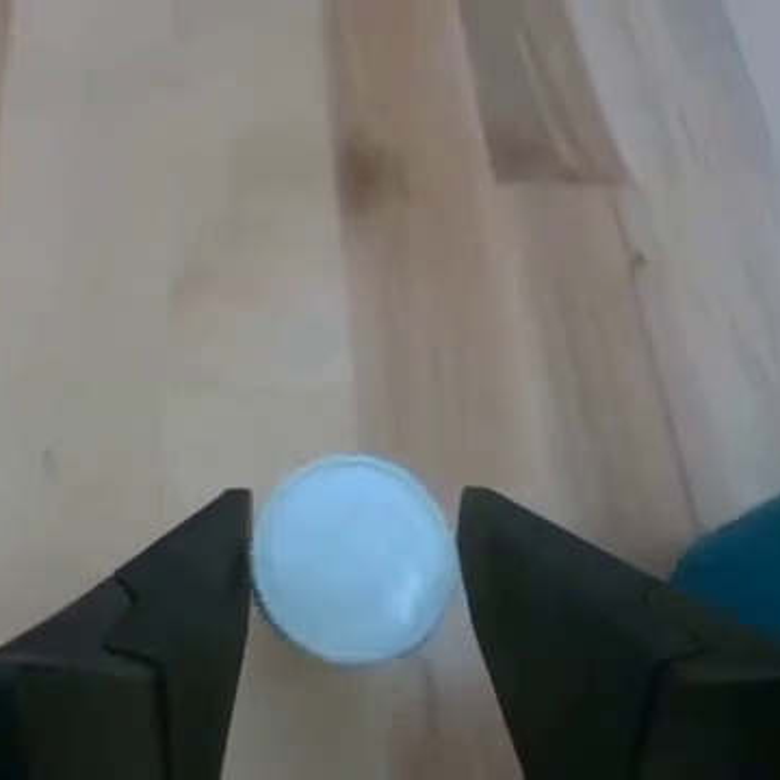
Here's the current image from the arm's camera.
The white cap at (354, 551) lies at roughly 0.10 metres from the camera.
